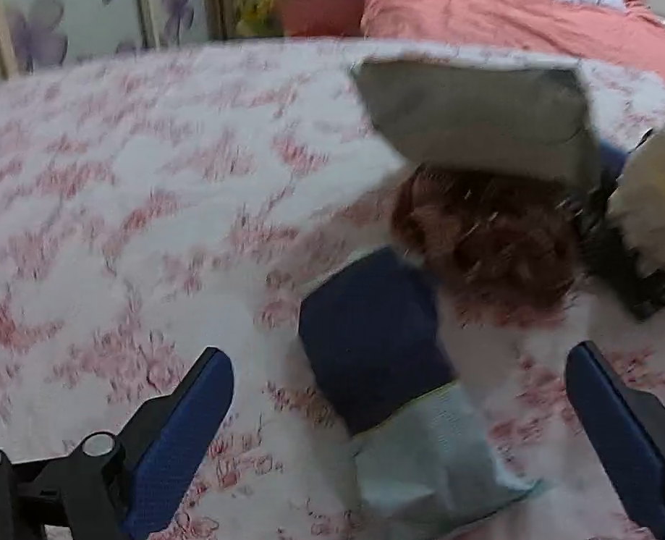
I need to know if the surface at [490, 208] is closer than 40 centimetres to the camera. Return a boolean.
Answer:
true
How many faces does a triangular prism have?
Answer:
Five
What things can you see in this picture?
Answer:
A two-tone packet, a reddish-brown bunched-up item, a grayish flat piece, a patterned cloth and gripper fingers
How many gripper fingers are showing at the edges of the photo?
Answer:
Two
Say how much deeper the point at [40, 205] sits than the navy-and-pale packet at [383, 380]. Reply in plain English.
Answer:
The front-to-back separation from the navy-and-pale packet at [383, 380] back to the point at [40, 205] is 12.7 centimetres.
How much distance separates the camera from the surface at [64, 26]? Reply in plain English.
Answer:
The distance between the lens and the surface at [64, 26] is 100.2 centimetres.
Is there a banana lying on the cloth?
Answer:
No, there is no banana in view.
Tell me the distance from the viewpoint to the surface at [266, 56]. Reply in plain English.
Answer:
The range from the camera to the surface at [266, 56] is 41.4 centimetres.
